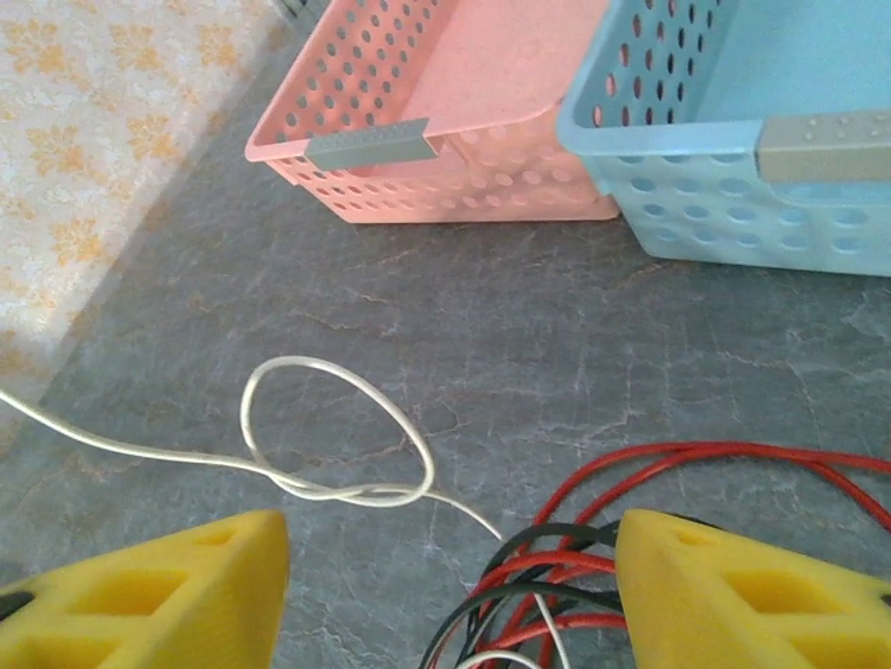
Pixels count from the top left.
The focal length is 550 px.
After the wrist spins the camera 180 degrees about its viewing axis, where does the blue basket @ (726, 103) appear, right or left? -> left
Sliding the blue basket @ (726, 103) straight sideways out of the frame, which way is the longer trip, left or right? -> left
